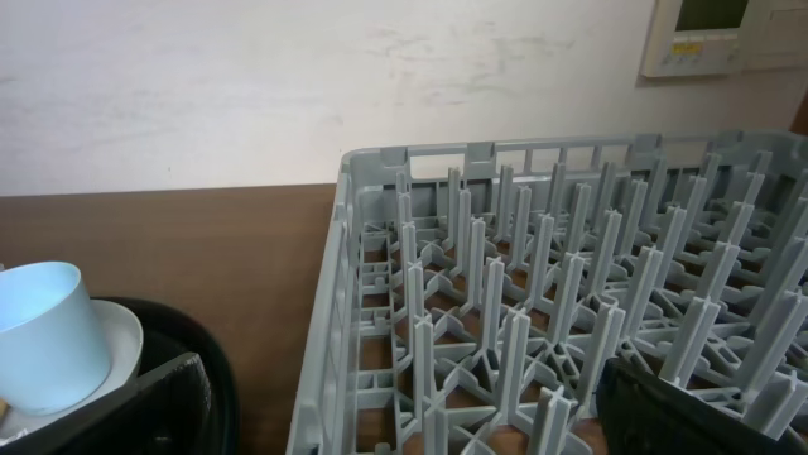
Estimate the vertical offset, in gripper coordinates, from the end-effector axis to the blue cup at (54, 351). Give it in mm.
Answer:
Down by 106 millimetres.
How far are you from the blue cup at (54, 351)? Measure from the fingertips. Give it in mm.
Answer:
272 millimetres.
